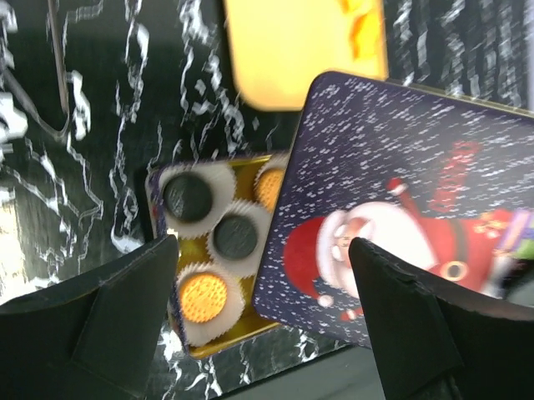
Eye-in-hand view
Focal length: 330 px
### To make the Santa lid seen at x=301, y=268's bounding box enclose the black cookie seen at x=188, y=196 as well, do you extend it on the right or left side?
left

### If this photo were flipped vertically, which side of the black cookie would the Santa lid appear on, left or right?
right

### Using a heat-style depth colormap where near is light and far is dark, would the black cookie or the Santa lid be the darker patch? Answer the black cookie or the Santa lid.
the black cookie

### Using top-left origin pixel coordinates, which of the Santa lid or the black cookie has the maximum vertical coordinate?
the Santa lid

